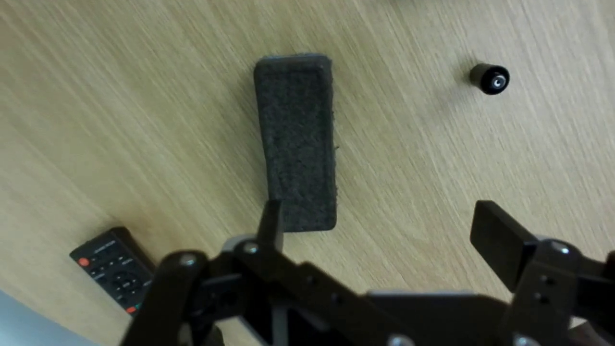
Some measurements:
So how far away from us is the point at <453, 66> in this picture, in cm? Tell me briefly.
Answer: 24.1 cm or so.
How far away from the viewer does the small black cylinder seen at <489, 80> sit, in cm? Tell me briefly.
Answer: Roughly 21.8 cm from the viewpoint.
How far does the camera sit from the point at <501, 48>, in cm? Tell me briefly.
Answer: 23.5 cm, roughly.
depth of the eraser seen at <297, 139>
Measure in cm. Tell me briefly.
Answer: About 24.0 cm.
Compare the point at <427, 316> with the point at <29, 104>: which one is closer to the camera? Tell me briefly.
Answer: The point at <427, 316> is closer.
